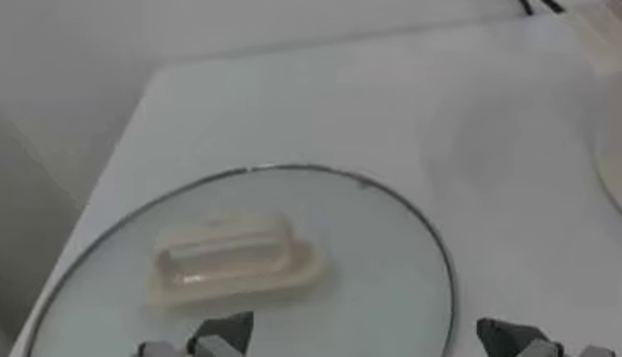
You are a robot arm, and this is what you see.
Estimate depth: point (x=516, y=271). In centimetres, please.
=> That's 36.3 cm.
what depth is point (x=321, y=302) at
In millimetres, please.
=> Close to 364 mm.
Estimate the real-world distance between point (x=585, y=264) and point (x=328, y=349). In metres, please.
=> ~0.178 m
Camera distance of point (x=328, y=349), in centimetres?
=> Somewhere near 33.6 cm.
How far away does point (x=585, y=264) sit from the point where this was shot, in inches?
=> Looks like 14.0 in.
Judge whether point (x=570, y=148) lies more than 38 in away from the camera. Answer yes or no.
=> No.
